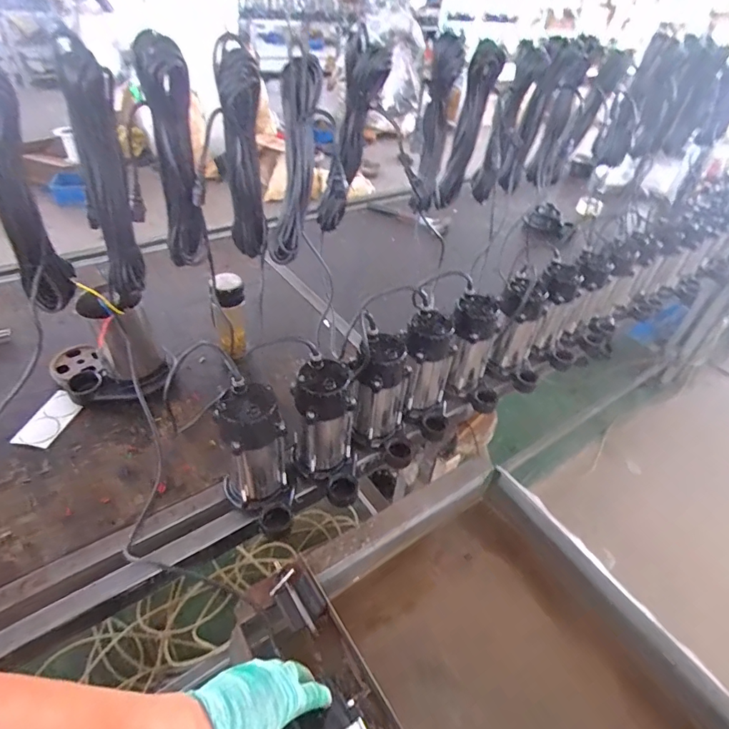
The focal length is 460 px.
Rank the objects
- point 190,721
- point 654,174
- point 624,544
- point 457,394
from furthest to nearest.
point 654,174
point 624,544
point 457,394
point 190,721

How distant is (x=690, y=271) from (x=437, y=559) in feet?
3.99

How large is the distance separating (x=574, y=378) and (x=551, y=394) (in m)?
0.14

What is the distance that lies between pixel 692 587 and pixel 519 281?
1.63m

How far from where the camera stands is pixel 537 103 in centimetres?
104.8

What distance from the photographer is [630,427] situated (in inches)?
78.65

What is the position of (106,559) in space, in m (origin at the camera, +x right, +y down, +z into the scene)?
(-0.401, 0.304, 0.714)

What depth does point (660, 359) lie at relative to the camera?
86.15 inches

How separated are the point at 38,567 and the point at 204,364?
479 mm

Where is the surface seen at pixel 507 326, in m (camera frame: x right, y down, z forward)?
(0.313, -0.084, 1.008)

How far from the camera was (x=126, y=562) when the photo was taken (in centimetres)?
72.1

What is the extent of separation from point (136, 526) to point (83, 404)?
0.31 metres

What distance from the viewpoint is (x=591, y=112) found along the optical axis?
46.44 inches

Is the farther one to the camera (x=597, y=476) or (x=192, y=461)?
(x=597, y=476)

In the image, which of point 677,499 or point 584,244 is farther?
point 677,499

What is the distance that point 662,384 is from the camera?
7.127 feet

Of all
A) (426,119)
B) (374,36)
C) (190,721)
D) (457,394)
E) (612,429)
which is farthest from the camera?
(612,429)

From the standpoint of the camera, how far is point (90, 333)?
0.89 metres

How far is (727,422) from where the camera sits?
7.403ft

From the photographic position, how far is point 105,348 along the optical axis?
91.5 cm

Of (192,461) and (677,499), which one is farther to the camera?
(677,499)

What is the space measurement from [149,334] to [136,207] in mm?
254

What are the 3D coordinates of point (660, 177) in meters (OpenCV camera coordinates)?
(1.447, -0.915, 2.248)
